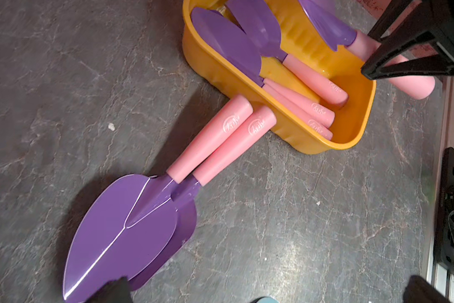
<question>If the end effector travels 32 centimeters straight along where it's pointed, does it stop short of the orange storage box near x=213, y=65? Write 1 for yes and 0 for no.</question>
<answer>0</answer>
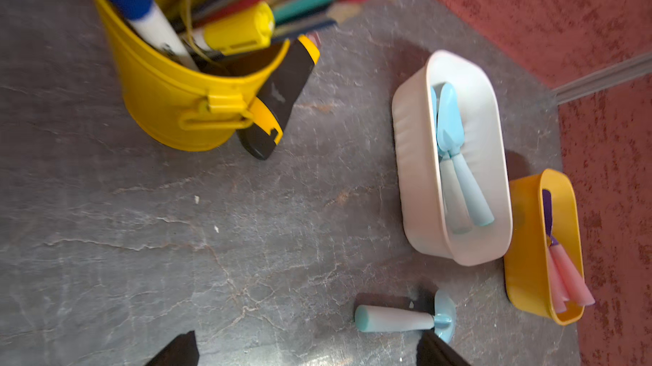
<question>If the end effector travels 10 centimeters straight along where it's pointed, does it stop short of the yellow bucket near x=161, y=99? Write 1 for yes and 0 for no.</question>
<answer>0</answer>
